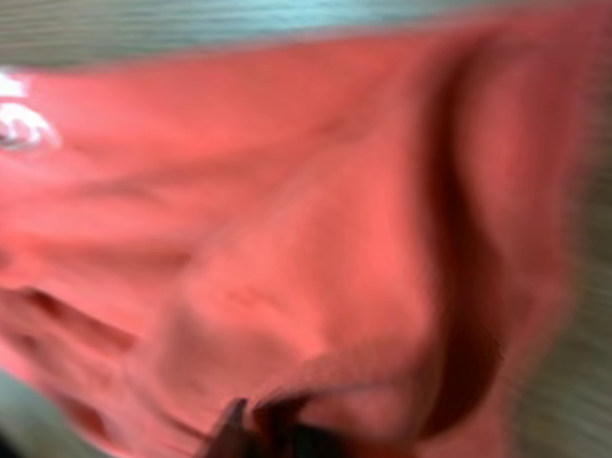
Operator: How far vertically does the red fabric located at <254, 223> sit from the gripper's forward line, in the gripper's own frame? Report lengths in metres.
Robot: Up by 0.015 m
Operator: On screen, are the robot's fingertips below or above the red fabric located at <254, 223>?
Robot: Below
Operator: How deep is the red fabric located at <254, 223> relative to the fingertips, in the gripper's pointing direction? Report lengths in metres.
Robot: 0.068 m
